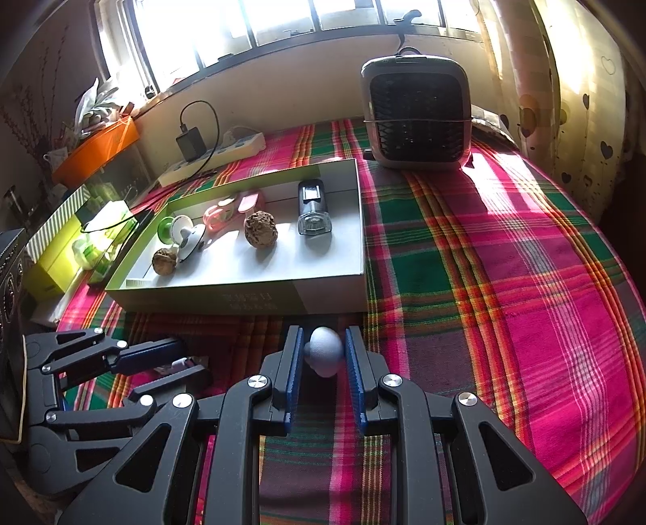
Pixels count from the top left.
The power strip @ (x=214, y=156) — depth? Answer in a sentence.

The power strip @ (x=214, y=156) is at a depth of 409 millimetres.

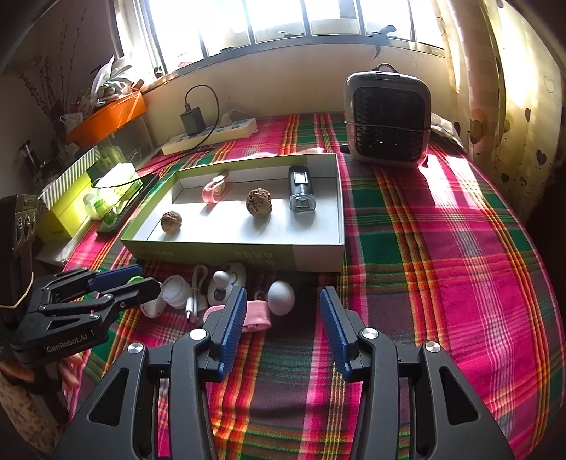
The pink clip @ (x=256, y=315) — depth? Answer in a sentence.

The pink clip @ (x=256, y=315) is at a depth of 140 millimetres.

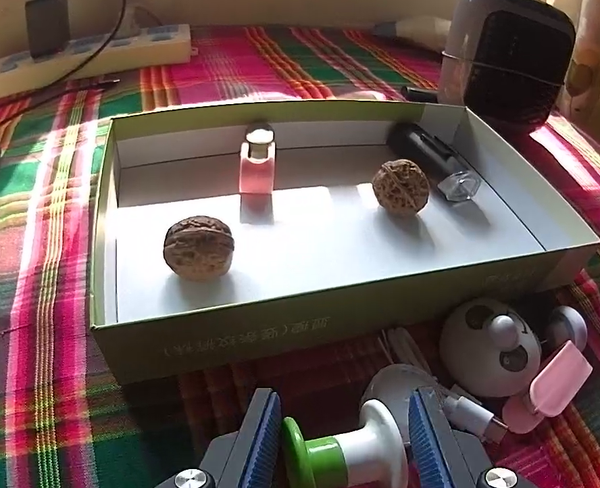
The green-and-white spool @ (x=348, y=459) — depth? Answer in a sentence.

The green-and-white spool @ (x=348, y=459) is at a depth of 105 millimetres.

